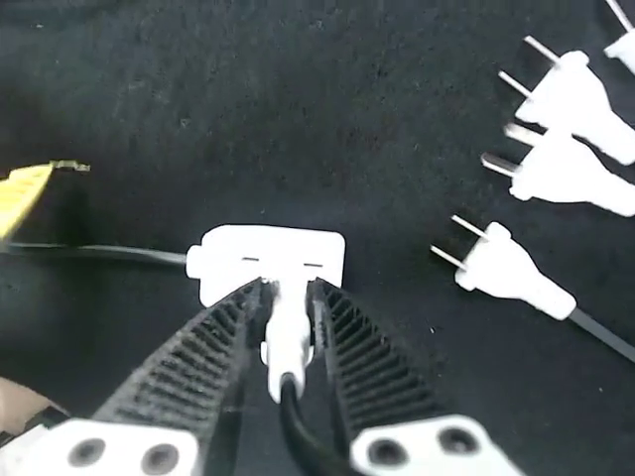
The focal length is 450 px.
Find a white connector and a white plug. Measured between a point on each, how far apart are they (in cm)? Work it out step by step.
White connector: pixel (561, 171), depth: about 15.1 cm
White plug: pixel (497, 267), depth: about 15.8 cm
Difference across the image: about 3.8 cm
Depth difference = 15.8 - 15.1 = 0.7 cm
Total distance = sqrt(difference across the image^2 + depth difference^2) = sqrt(3.8^2 + 0.7^2) = 3.9 cm
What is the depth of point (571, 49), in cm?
14.4
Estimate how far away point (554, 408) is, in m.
0.169
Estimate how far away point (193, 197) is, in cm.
16.1
